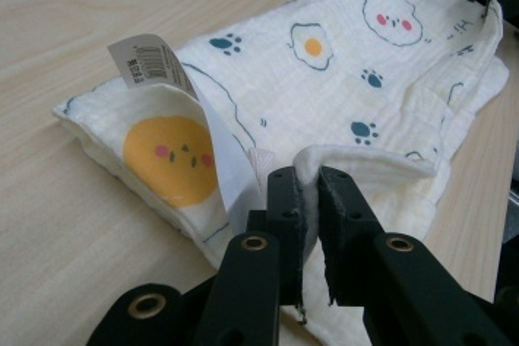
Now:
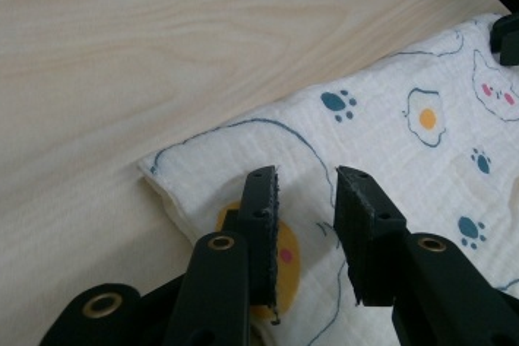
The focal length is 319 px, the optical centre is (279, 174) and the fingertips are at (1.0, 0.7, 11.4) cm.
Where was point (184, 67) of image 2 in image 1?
[98, 13]
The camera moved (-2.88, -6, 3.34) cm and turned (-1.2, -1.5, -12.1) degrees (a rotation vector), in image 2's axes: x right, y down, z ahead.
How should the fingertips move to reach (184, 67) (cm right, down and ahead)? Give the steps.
Match in image 1: (98, 13)
Lens distortion: small
With the camera's turn undone = (98, 13) rotated by (1.2, 1.5, 12.1) degrees = (145, -27)
Disparity in y = -27 - 67 = -94 px
Pixels from centre = -27 - 174 = -201 px
Depth = (focal length * move down - pixels from centre * move ahead) / disparity = (319 * (-6) - (-201) * 3.34) / (-94) = (-1914 - (-671.34)) / (-94) = -1242.66 / (-94) = 13.2 cm
Right of the camera = (x - centre x) * depth / focal length = (184 - 279) * 13.2 / 319 = -3.9 cm
Down from the camera = (y - centre y) * depth / focal length = (67 - 174) * 13.2 / 319 = -4.4 cm
From the fingertips = (right, down, depth) - fingertips = (-3.9, -4.4, 13.2) - (1.0, 0.7, 11.4) = (-4.9, -5.1, 1.8) cm
Between the fingers? no
